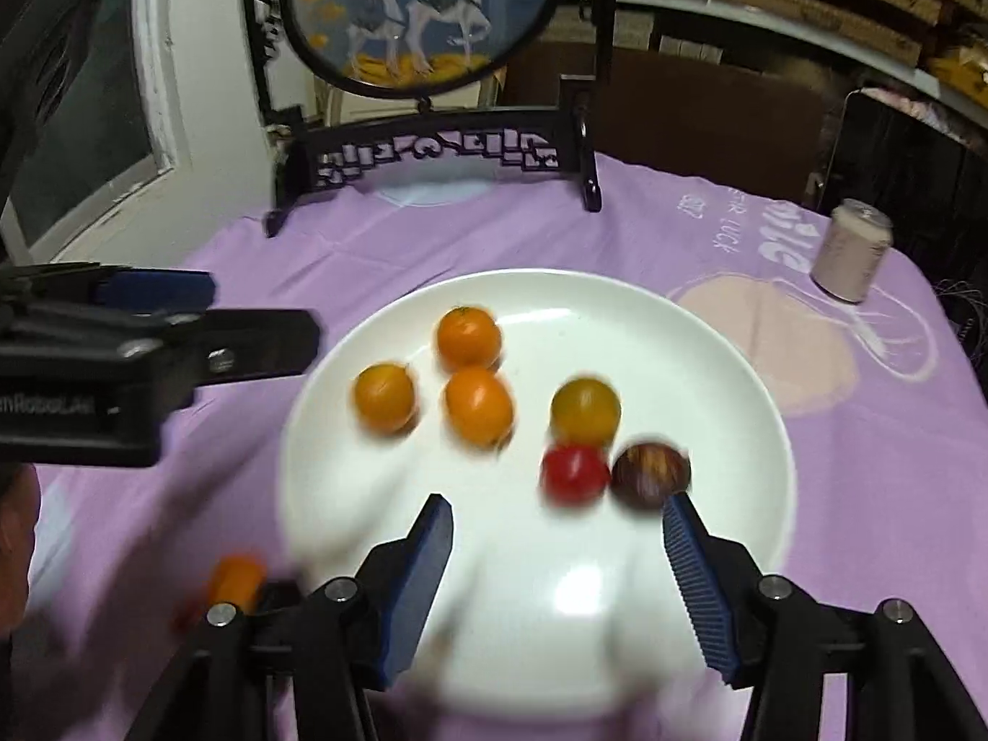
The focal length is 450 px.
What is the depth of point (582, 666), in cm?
15.2
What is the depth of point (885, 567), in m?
0.18
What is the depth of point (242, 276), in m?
0.35
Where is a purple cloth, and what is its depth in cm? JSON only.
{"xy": [905, 499], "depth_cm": 21.1}
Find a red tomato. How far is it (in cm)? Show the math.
Location: (576, 473)
Edge pixels: (541, 475), (609, 475)
Size in the image = 609 - 541 = 68 px
Actual size ≈ 3.1 cm
Depth = focal length × actual size / size in the image = 450 × 3.1 / 68 = 20.5 cm
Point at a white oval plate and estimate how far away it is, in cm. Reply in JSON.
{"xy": [557, 610], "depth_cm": 17.5}
